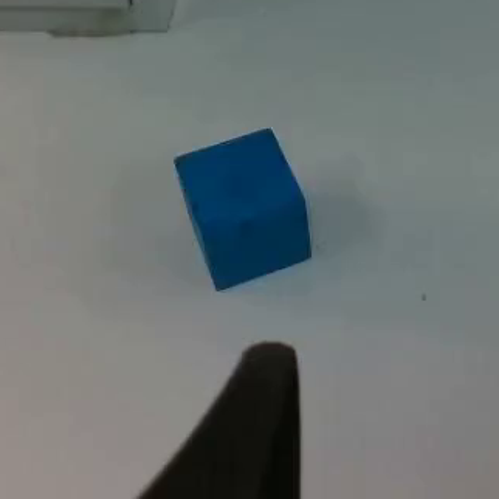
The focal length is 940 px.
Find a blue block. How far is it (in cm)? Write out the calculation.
Pixel: (244, 208)
Endpoints: (225, 141), (269, 274)
Span in the image = √((269 − 225)² + (274 − 141)²) = 140 px
Real span ≈ 6.8 cm
Distance from the camera = focal length × real span ÷ span in the image = 940 × 6.8 ÷ 140 = 45.7 cm
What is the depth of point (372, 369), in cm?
42.6
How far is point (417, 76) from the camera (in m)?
0.544
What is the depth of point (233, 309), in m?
0.449
